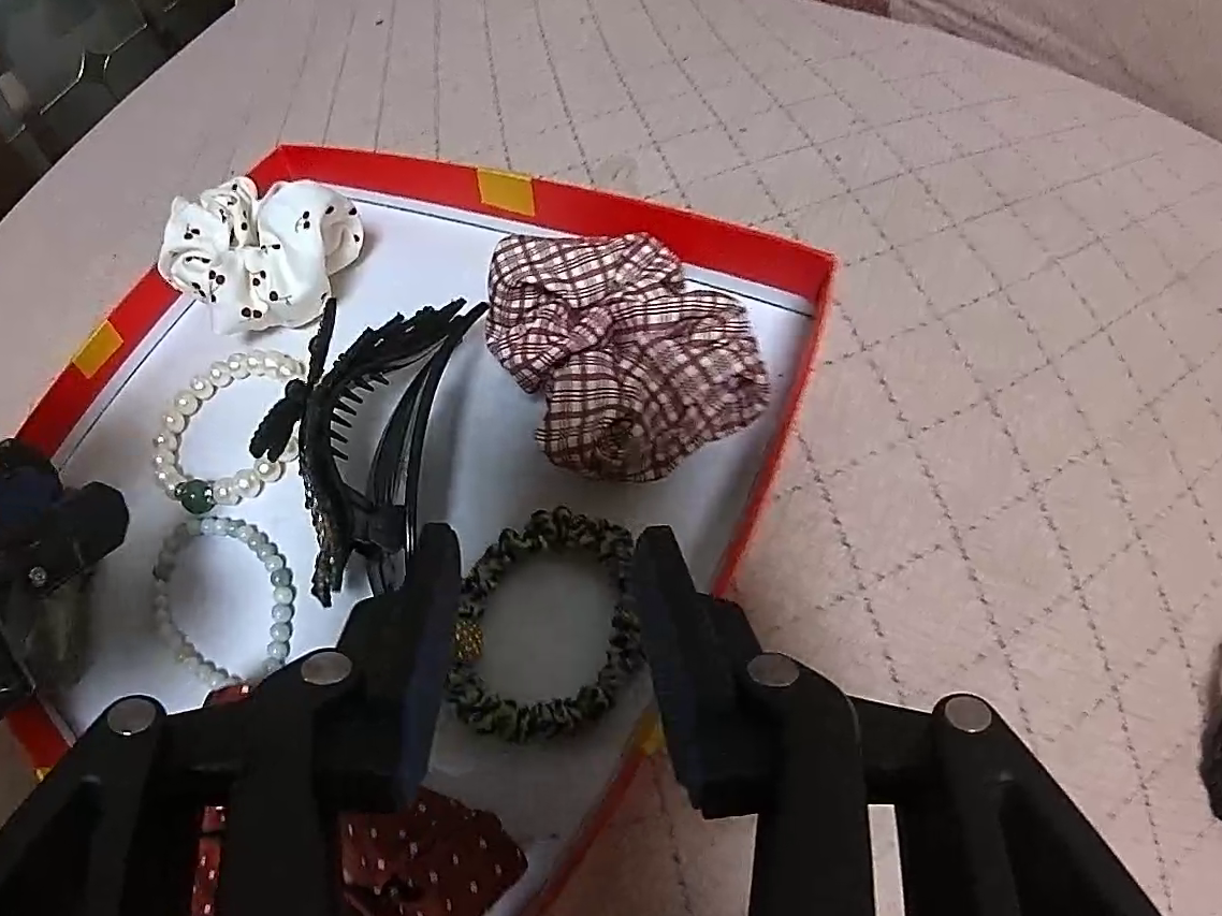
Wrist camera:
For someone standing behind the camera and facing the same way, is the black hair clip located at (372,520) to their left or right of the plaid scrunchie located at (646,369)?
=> left
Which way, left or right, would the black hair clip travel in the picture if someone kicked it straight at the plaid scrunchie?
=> right
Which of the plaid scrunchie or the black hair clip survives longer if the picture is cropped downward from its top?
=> the black hair clip
